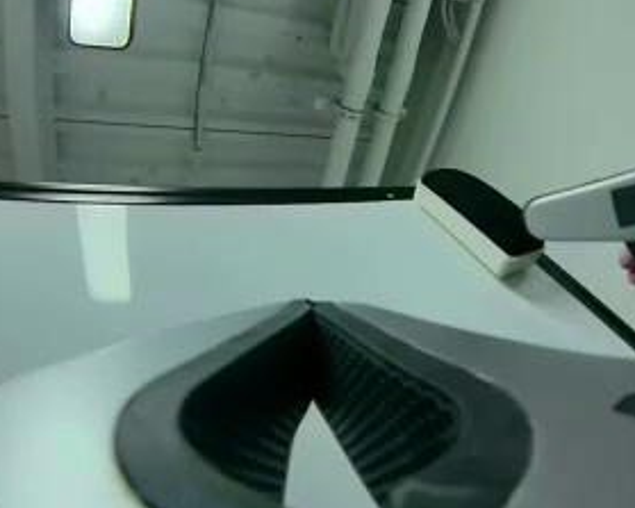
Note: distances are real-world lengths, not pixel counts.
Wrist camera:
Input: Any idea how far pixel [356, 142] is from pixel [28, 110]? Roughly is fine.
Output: around 49 in
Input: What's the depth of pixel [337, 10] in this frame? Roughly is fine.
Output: around 46 in
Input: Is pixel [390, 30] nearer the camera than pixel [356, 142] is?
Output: yes
